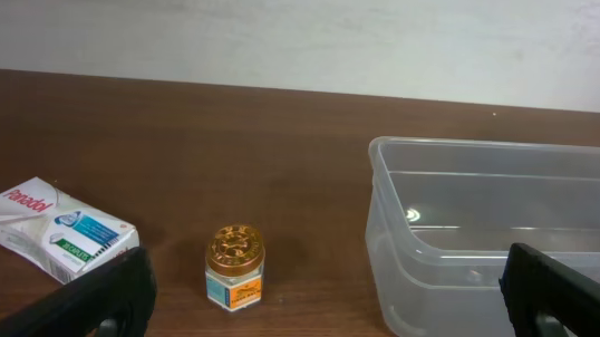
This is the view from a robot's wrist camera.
width across the gold lid seen at (235, 248):
3.8 cm
the container seen at (471, 196) compared to the box seen at (67, 237), nearer:
The box
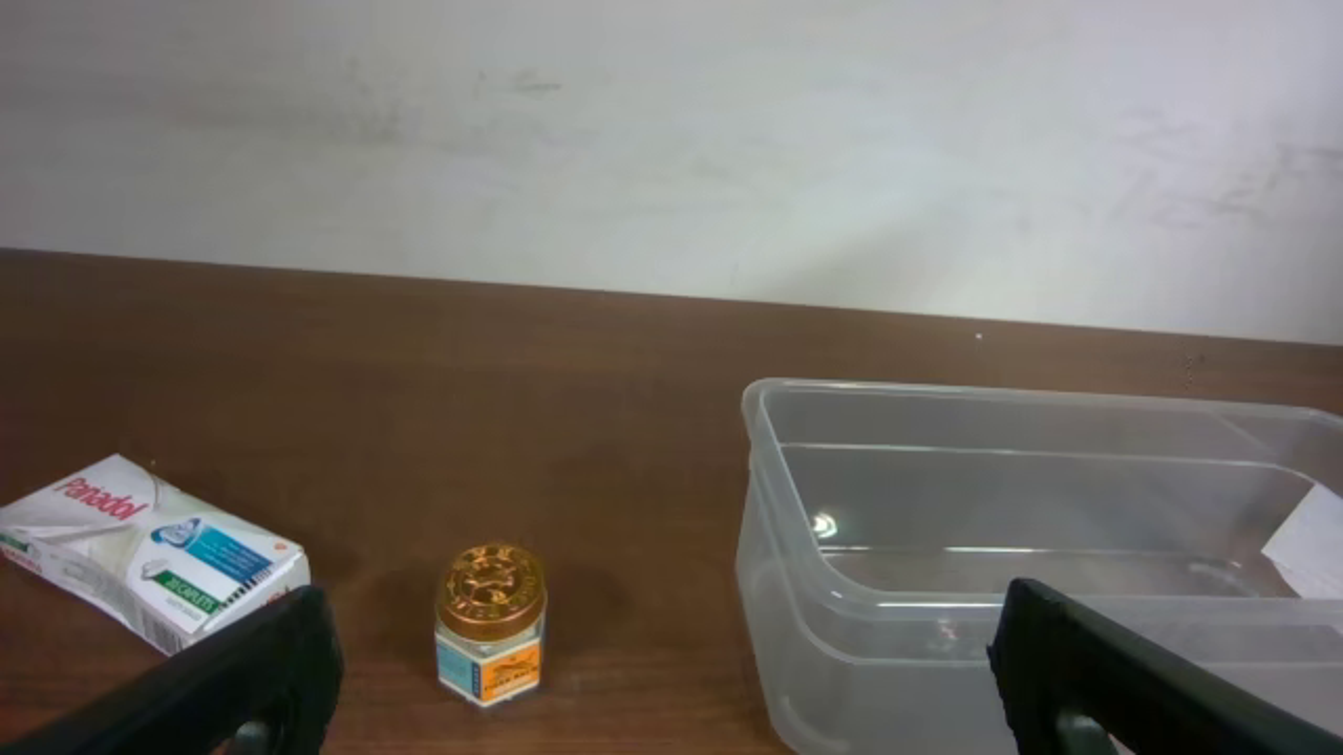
the container seen at (934, 491) compared to the box seen at (179, 567), nearer:
The box
